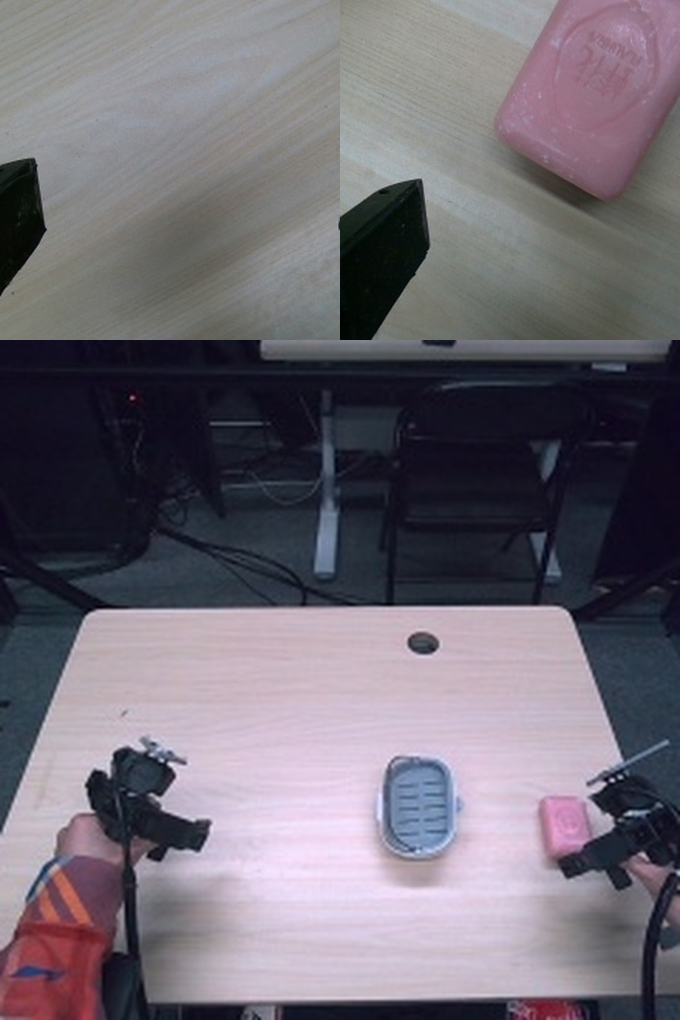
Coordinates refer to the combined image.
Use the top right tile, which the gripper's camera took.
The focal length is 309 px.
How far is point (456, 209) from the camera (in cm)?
14.4
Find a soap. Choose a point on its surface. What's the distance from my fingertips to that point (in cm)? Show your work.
Where the fingertips would meet: pixel (573, 187), depth ≈ 11.2 cm
Soap: pixel (606, 91), depth ≈ 10.6 cm
Ahead = object depth - fingertip depth = 10.6 - 11.2 = -0.6 cm
Right of the fingertips ≈ 1.1 cm
Down from the fingertips ≈ -3.3 cm
Distance = √(ahead² + right² + down²) = √((-0.6)² + 1.1² + (-3.3)²) = 3.5 cm
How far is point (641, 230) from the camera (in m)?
0.135
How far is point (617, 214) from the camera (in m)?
0.135
